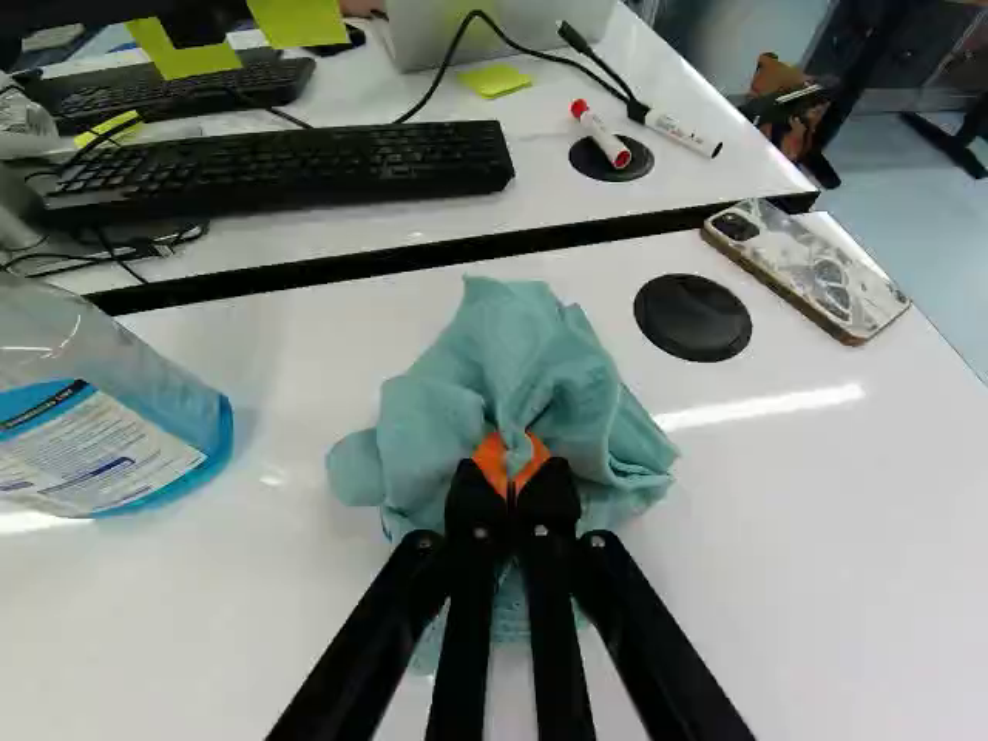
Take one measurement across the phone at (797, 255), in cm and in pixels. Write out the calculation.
True size ≈ 15.8 cm
Opposite edges: (733, 207), (888, 324)
Size in pixels = √((888 − 733)² + (324 − 207)²) = 194 px
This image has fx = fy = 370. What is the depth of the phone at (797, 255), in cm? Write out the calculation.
Depth = focal length × true size / size in pixels = 370 × 15.8 / 194 = 30.1 cm
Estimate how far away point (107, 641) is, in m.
0.18
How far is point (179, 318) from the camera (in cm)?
29.5
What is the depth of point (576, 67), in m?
0.50
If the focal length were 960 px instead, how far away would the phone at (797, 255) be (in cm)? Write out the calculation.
Depth = focal length × true size / size in pixels = 960 × 15.8 / 194 = 78.2 cm
